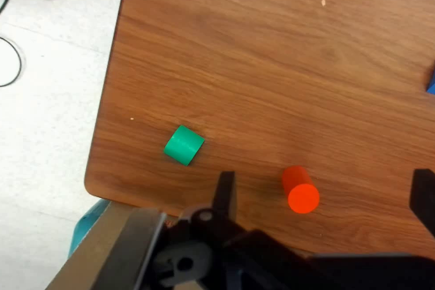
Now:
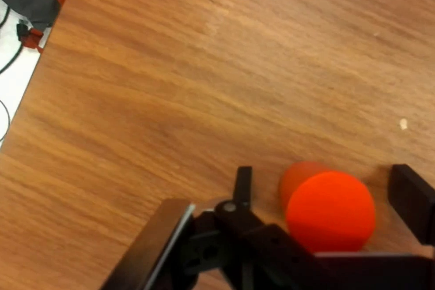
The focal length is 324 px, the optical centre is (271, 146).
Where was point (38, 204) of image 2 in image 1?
[144, 73]
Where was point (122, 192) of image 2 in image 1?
[187, 62]
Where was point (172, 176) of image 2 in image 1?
[212, 50]
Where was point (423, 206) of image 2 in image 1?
on the gripper
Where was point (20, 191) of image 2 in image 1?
[134, 68]
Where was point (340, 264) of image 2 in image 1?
on the gripper
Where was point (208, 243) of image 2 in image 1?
on the gripper
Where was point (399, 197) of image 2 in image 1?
on the gripper
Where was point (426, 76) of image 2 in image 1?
out of view
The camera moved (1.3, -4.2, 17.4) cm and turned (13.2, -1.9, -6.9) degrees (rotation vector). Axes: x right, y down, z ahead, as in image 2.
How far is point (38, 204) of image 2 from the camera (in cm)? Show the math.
Same point in image 1: (144, 73)
Lens distortion: small
Without the rotation = (144, 73) rotated by (-13.2, 1.9, 6.9) degrees = (165, 136)
Disparity in x = 165 - 38 = 127 px
Pixels from centre = 165 - 271 = -106 px
Depth = (focal length × move right - pixels from centre × move ahead) / disparity = (324 × 1.3 - (-106) × 17.4) / 127 = (421.2 - (-1844.4)) / 127 = 2265.6 / 127 = 17.8 cm
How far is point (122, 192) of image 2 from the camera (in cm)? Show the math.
Same point in image 1: (187, 62)
Lens distortion: small
Without the rotation = (187, 62) rotated by (-13.2, 1.9, 6.9) degrees = (207, 130)
Disparity in x = 207 - 122 = 85 px
Pixels from centre = 207 - 271 = -64 px
Depth = (focal length × move right - pixels from centre × move ahead) / disparity = (324 × 1.3 - (-64) × 17.4) / 85 = (421.2 - (-1113.6)) / 85 = 1534.8 / 85 = 18.1 cm
